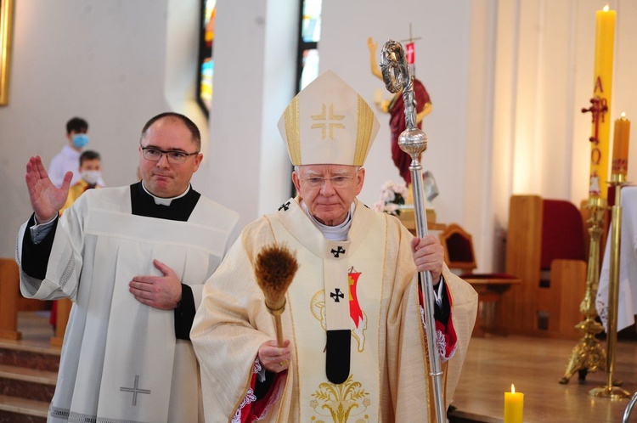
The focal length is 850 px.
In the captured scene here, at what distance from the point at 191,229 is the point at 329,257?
860 millimetres

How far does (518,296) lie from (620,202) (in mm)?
4083

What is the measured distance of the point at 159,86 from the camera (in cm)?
1188

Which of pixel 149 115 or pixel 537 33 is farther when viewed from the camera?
pixel 149 115

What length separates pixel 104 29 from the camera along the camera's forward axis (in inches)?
489

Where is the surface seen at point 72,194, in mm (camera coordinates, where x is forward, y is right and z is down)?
(8742, -2542, -171)

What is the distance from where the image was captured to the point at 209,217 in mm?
3789

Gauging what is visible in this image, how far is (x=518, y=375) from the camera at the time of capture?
5.80 m

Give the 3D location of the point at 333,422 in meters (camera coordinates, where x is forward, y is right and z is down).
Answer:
(3.02, 0.05, 0.75)

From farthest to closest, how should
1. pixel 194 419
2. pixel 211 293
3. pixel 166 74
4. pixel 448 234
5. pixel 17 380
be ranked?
pixel 166 74 > pixel 448 234 > pixel 17 380 > pixel 194 419 > pixel 211 293

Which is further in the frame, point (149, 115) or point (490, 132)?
point (149, 115)

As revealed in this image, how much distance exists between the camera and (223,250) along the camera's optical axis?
3768 mm

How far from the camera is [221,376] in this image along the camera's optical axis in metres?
2.95

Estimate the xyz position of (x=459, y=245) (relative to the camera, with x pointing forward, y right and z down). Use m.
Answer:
(8.99, 1.49, 0.36)

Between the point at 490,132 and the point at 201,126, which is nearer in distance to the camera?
the point at 490,132

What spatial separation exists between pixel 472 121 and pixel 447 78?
56 centimetres

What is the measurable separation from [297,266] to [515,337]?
6.56 meters

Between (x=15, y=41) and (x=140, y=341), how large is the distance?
10879mm

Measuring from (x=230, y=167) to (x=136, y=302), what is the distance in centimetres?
787

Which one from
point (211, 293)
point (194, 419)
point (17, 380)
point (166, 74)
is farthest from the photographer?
point (166, 74)

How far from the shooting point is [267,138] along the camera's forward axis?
11.2 metres

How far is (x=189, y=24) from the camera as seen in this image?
12.1 metres

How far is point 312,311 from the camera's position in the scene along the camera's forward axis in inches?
122
